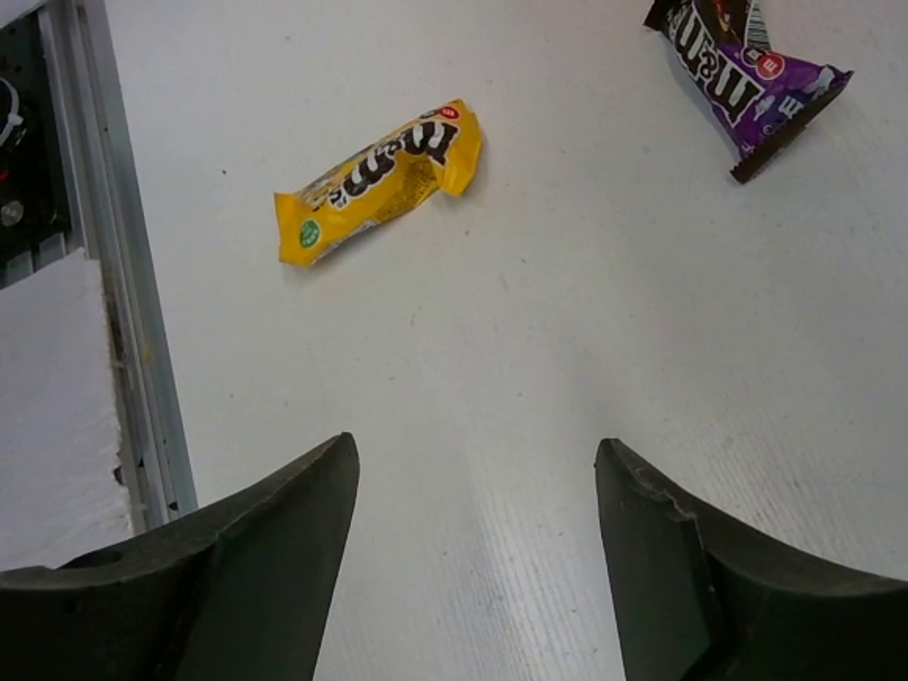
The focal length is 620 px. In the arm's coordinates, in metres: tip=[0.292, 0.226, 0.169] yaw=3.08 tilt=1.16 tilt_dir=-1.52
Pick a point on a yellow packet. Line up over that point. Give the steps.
Yellow packet: pixel (378, 179)
Going straight down, the gripper lands at: (566, 500)
Gap right in the picture ≈ -0.091 m
Gap up in the picture ≈ 0.165 m
Picture right, in the arm's axes = (cos(yaw), sin(yaw)) = (cos(3.08), sin(3.08)) = (-0.998, 0.062)
Picture up, in the arm's axes = (-sin(yaw), cos(yaw)) = (-0.062, -0.998)
Move = gap right × picture right + gap up × picture up = -0.091 × (-0.998, 0.062) + 0.165 × (-0.062, -0.998) = (0.081, -0.170) m
New position = tip + move = (0.292, 0.226) + (0.081, -0.170) = (0.373, 0.056) m
Length of the move = √(0.081² + (-0.170)²) = 0.188 m
Already lined up (within 0.02 m)? 0.188 ≥ 0.02, so no
